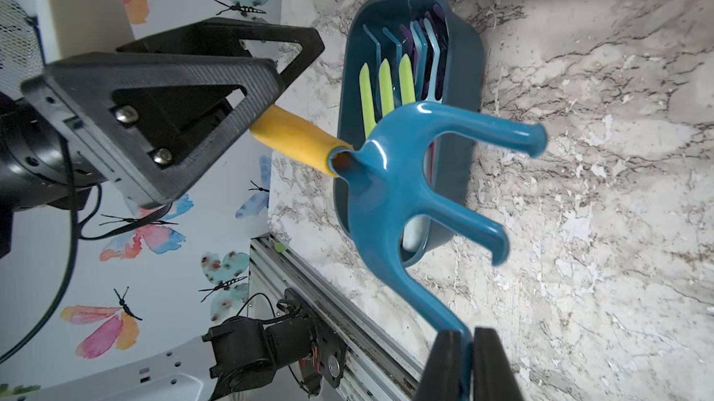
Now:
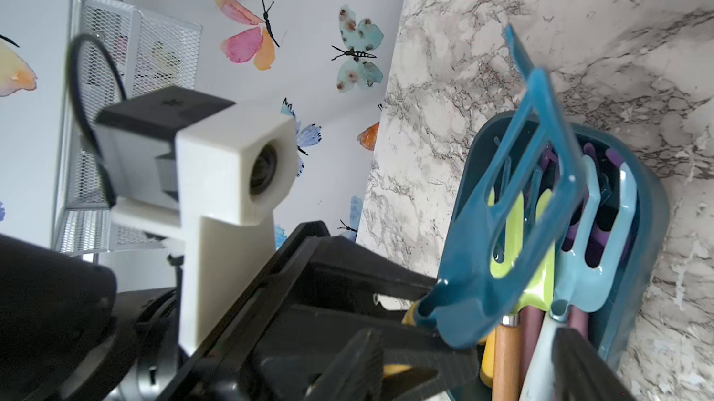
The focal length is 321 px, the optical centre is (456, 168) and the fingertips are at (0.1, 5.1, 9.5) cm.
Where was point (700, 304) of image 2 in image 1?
[507, 107]
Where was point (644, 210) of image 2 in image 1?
[453, 39]
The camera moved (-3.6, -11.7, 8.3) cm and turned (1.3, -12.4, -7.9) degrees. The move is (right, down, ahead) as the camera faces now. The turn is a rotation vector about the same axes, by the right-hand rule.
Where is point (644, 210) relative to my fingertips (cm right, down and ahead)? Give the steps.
Match in image 1: (453, 39)
Lens distortion: small, but non-square pixels can throw off triangulation
Estimated depth ~ 17.5 cm
Right of the camera ~ 10.2 cm
Down from the camera ~ 2.1 cm
Offset = (right, down, depth) - fingertips = (10.2, 2.1, 17.5) - (0.1, 5.1, 9.5) = (10.1, -3.0, 8.0) cm
Between the fingers? no
